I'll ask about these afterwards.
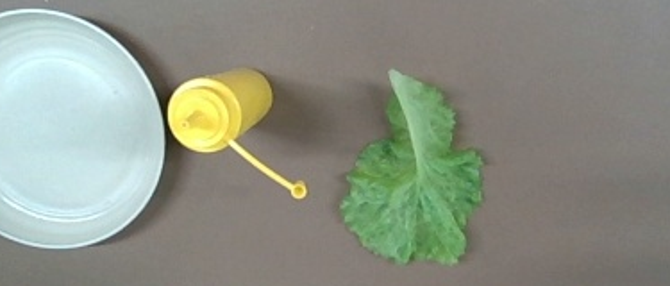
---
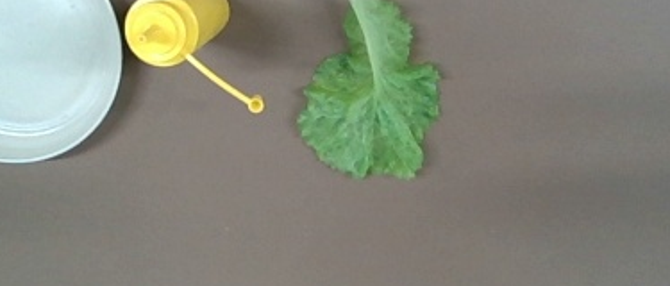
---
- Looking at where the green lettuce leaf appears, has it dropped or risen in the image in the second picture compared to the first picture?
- risen
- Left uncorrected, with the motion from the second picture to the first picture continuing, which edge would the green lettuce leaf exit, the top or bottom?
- bottom
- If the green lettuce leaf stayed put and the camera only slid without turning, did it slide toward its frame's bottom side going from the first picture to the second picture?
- yes
